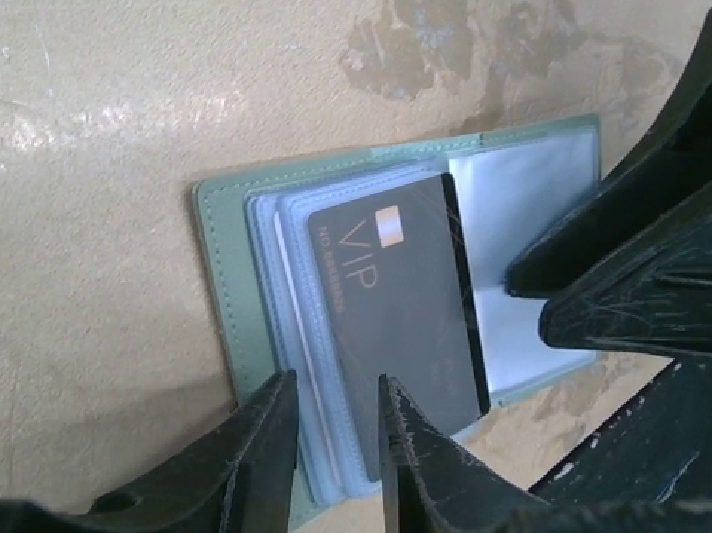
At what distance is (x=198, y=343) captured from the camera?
152 millimetres

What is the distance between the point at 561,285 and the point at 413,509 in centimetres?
15.2

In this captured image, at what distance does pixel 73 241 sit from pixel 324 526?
11.5 cm

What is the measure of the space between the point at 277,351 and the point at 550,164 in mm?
119

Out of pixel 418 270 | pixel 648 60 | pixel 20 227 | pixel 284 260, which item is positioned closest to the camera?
pixel 20 227

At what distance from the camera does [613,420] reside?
0.939ft

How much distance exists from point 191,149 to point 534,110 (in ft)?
0.472

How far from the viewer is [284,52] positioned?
0.534 ft

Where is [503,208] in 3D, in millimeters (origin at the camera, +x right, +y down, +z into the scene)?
(51, -20, 199)

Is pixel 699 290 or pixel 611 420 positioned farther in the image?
pixel 611 420

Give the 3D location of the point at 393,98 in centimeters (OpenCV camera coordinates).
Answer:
(1.2, -5.4, 18.7)

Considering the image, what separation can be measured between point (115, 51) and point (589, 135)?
16.4 centimetres

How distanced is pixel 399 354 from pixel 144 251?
0.261 ft

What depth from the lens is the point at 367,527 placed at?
19.2cm

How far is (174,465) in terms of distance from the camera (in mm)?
87

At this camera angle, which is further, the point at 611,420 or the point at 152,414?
the point at 611,420

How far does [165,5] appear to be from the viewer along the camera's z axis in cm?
14.2

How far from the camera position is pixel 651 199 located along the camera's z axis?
0.645 ft

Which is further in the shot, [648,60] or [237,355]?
[648,60]

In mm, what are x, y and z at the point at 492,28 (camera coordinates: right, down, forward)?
(50, -87, 213)

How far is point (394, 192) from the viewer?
17.2cm

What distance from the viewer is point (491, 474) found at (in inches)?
3.29

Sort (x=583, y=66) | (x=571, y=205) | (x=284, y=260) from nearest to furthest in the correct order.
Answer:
(x=284, y=260), (x=571, y=205), (x=583, y=66)
